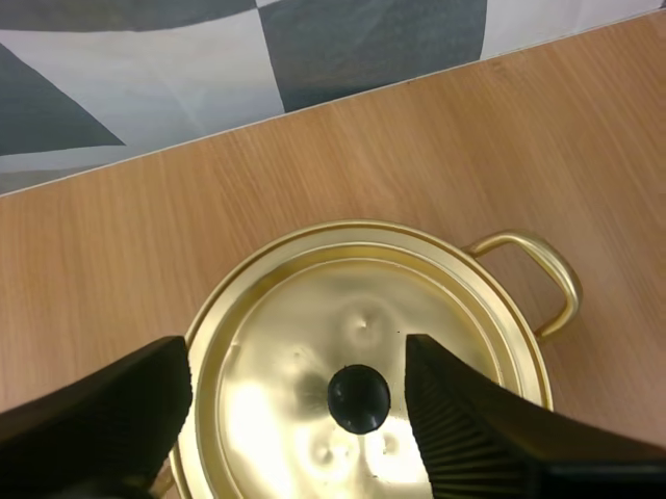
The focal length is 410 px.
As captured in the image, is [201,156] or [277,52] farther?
[201,156]

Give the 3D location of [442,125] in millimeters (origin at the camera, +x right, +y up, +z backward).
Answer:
(76, 92, -299)

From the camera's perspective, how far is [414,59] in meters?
0.30

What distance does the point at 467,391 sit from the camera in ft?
0.26

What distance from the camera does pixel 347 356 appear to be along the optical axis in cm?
19.2

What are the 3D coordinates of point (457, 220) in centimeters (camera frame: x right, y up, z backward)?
(8.0, 1.9, -27.9)

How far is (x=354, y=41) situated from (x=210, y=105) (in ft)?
0.39

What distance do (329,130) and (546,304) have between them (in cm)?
19.2

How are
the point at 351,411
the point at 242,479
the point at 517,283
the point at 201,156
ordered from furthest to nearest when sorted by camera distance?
the point at 201,156, the point at 517,283, the point at 242,479, the point at 351,411

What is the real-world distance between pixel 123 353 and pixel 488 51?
34.2 centimetres

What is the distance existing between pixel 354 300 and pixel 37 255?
230 millimetres

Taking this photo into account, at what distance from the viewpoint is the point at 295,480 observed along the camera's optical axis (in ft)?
0.58

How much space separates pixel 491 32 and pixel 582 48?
78 mm

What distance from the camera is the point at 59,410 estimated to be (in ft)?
0.23

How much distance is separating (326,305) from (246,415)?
0.207 feet

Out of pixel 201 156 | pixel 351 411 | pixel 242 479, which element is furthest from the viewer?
pixel 201 156

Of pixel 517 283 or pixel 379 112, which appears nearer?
pixel 517 283

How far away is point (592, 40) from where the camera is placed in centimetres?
31.7

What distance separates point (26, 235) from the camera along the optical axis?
11.09 inches

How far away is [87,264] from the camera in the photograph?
0.904 feet

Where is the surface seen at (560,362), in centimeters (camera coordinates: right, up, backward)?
(13.8, -7.1, -25.2)

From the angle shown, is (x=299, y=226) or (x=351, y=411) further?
(x=299, y=226)

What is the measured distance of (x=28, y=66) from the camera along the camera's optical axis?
0.26 m
